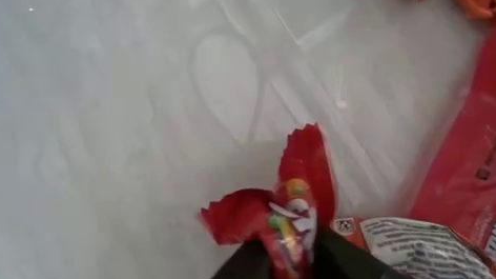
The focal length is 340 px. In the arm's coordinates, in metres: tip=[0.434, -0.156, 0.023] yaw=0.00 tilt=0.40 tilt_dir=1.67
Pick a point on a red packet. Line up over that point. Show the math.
Red packet: at (279, 216)
Spot straight below the gripper: (294, 244)
Offset right in the image ≈ -0.005 m
Offset up in the image ≈ 0.010 m
Image right, in the arm's axes = (cos(yaw), sin(yaw)) = (cos(0.00), sin(0.00)) = (1.000, 0.000)
Image up, in the arm's axes = (-sin(yaw), cos(yaw)) = (0.000, 1.000)
Move = offset right · image right + offset up · image up = -0.005 · (1.000, 0.000) + 0.010 · (0.000, 1.000) = (-0.005, 0.010) m
Target = tip + move = (0.434, -0.156) + (-0.005, 0.010) = (0.429, -0.146) m
Distance to move = √((-0.005)² + 0.010²) = 0.011 m
Lined up before the move (within 0.02 m)? 0.011 < 0.02, so yes
